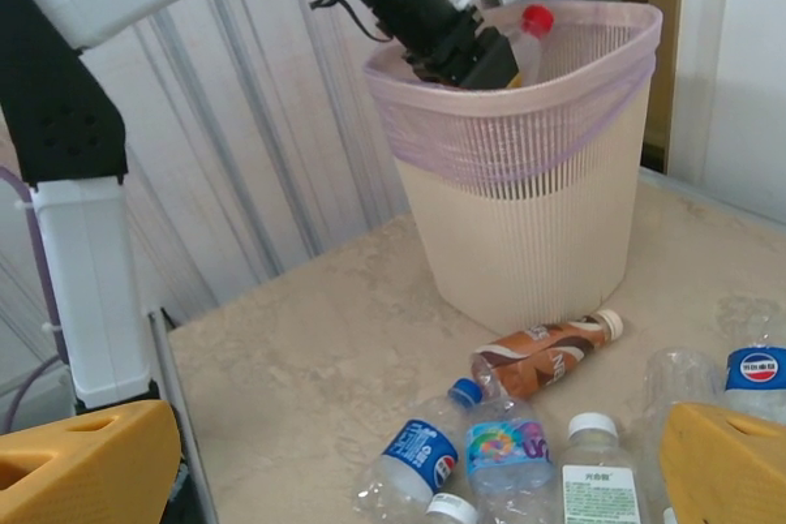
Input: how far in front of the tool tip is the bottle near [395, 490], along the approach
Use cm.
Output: Approximately 21.2 cm.
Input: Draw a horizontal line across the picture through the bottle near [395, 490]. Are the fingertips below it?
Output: No.
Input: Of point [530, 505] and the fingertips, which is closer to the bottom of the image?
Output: Point [530, 505].
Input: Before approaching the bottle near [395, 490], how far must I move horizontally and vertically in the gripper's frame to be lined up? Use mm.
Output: Left by 18 mm; down by 297 mm.
